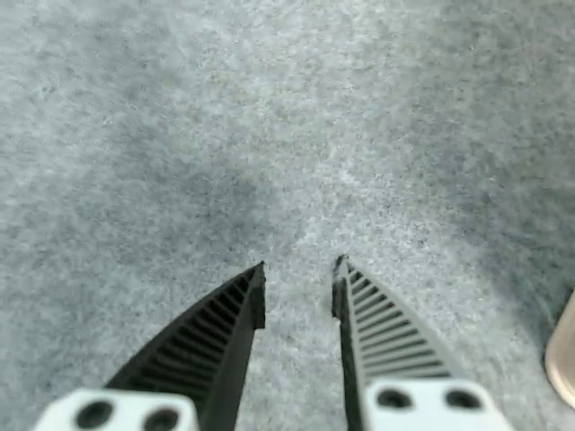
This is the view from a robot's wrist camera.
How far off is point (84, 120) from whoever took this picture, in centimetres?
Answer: approximately 19.9cm
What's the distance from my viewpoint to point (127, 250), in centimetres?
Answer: approximately 18.3cm
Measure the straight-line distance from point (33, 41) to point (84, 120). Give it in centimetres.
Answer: approximately 5.6cm
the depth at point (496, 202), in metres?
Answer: approximately 0.181m
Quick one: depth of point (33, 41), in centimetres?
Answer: approximately 21.1cm
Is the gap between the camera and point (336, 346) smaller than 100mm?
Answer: no
